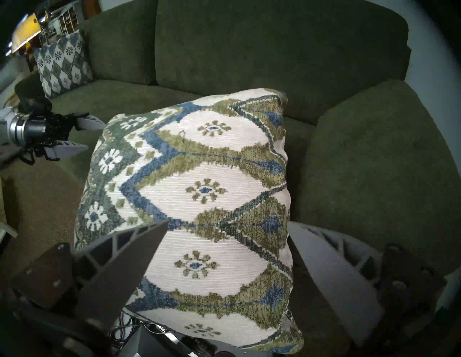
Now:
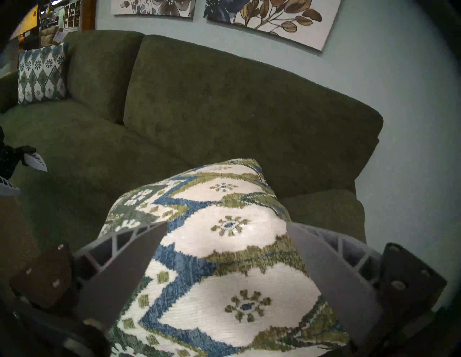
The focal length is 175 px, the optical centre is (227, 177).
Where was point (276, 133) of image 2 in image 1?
[317, 38]
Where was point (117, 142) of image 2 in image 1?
[156, 95]
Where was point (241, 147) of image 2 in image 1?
[283, 61]
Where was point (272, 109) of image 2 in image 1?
[307, 16]
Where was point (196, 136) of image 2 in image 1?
[233, 65]
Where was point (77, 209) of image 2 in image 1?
hidden
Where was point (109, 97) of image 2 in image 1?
[137, 59]
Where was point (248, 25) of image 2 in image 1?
out of view
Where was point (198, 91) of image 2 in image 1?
[226, 20]
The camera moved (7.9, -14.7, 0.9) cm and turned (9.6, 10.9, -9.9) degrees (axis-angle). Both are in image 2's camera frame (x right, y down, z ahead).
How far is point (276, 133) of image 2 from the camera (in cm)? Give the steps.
Same point in image 1: (317, 38)
Lens distortion: too large to triangulate
Depth by eye ~ 54.1 cm
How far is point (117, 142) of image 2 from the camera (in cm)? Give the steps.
Same point in image 1: (156, 95)
Lens distortion: too large to triangulate
Depth by eye ~ 72.5 cm
